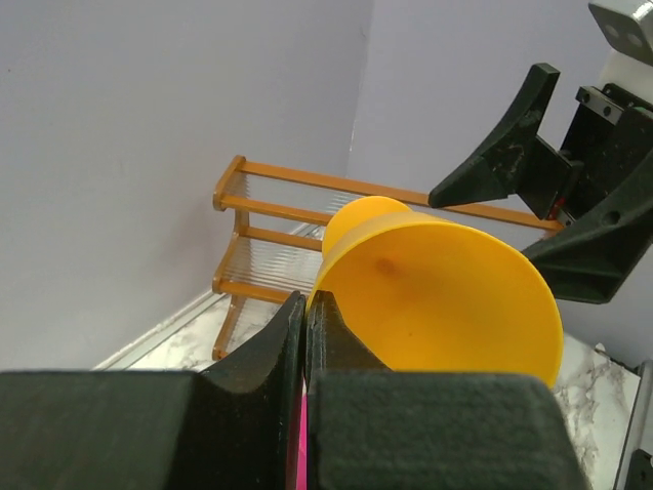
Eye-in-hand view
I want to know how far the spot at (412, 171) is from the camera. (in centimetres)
90.6 cm
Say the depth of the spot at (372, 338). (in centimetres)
18.6 cm
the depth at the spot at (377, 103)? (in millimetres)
870 mm
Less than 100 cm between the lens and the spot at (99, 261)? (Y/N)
Y
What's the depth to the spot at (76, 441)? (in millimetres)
30 mm
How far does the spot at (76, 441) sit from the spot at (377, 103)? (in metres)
0.909 m
